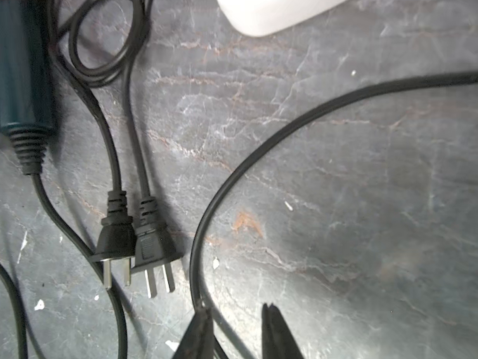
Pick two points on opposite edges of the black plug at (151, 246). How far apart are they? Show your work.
Real size ~ 2.3 cm
Endpoints: (135, 245), (175, 249)
Size in the image = sqrt((175 - 135)**2 + (249 - 245)**2) = 40 px
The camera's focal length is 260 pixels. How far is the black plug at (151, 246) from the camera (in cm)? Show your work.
Depth = focal length * real size / size in the image = 260 * 2.3 / 40 = 14.9 cm
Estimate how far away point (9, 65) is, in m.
0.18
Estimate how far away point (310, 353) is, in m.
0.13
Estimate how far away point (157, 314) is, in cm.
16.1
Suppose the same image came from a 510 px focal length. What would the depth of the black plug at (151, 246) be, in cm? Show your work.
Depth = focal length * real size / size in the image = 510 * 2.3 / 40 = 29.3 cm
